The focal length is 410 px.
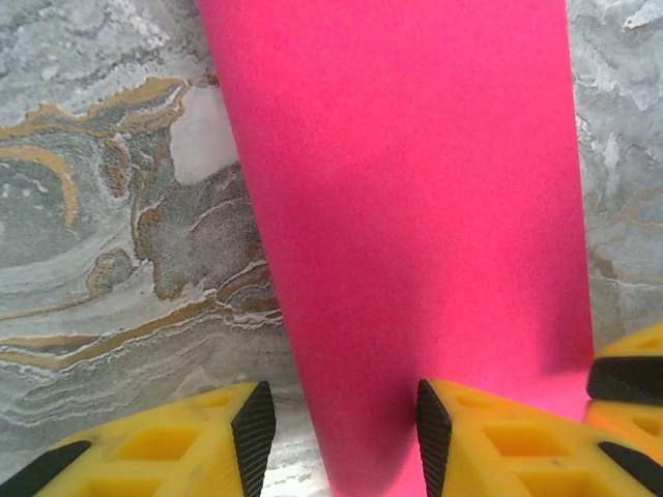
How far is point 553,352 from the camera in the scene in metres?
0.117

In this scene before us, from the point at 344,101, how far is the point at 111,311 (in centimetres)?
6.2

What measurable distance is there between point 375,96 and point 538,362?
0.087 metres

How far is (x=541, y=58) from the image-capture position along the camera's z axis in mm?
97

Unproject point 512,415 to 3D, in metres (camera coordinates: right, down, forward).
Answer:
(0.031, 0.029, 0.070)

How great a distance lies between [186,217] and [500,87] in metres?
0.077

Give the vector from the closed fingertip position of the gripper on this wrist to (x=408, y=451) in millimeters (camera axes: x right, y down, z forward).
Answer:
(17, 17, 10)

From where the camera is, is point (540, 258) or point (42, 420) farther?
point (540, 258)

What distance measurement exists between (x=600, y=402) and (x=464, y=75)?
0.086 meters

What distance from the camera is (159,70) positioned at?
0.246 ft

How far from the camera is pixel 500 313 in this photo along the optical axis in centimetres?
10.6

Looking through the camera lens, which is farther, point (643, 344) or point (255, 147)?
point (643, 344)

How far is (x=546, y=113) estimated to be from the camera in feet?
0.331

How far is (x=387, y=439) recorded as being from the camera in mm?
101

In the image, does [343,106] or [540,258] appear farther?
[540,258]

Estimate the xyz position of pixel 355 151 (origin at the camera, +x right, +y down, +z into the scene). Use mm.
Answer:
(4, -20, 84)

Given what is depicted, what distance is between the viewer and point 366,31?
0.081 metres

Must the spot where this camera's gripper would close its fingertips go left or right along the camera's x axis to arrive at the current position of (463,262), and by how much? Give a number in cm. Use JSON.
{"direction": "right", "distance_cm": 3.0}

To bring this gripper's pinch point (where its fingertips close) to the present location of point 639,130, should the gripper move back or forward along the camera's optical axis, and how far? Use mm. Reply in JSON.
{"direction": "forward", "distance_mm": 21}

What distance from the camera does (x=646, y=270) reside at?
12.5 cm

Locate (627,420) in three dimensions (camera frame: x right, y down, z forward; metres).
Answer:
(0.066, 0.039, 0.091)

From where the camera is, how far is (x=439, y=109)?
0.090m

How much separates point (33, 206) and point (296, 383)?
0.210 feet

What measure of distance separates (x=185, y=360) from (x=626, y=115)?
0.429ft

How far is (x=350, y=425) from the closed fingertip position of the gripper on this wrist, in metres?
0.008
